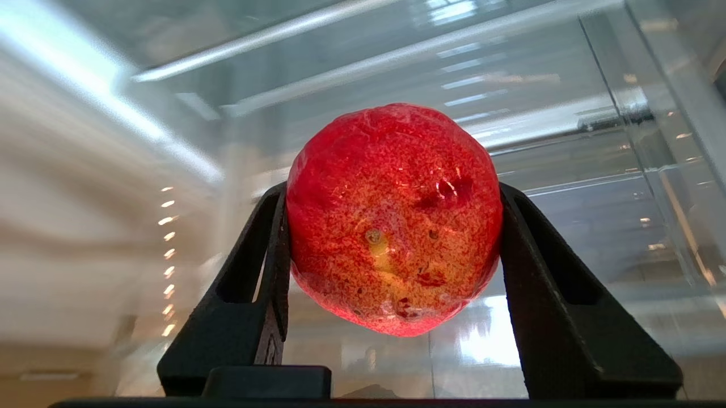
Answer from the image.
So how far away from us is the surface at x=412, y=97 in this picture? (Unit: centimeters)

41.7 centimeters

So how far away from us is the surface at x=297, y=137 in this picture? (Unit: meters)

0.447 meters

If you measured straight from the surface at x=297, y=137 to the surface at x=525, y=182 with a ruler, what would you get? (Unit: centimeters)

26.5 centimeters

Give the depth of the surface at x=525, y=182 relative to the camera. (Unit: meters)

0.396 meters

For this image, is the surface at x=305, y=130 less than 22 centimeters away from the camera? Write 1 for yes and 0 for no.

0

